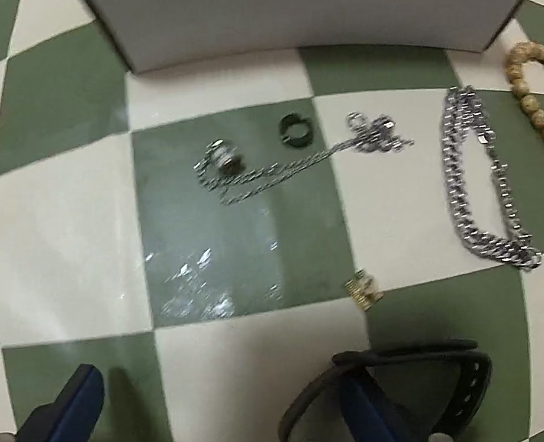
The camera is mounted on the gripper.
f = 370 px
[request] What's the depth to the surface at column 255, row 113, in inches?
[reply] 5.6 inches
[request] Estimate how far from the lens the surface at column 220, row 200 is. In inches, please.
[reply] 5.3 inches
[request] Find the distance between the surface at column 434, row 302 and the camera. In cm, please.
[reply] 12.6 centimeters
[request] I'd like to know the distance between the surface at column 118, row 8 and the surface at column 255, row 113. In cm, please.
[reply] 6.8 centimeters
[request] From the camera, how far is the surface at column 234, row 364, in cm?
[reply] 12.0 centimeters
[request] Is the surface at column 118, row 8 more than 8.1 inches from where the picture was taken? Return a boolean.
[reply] false
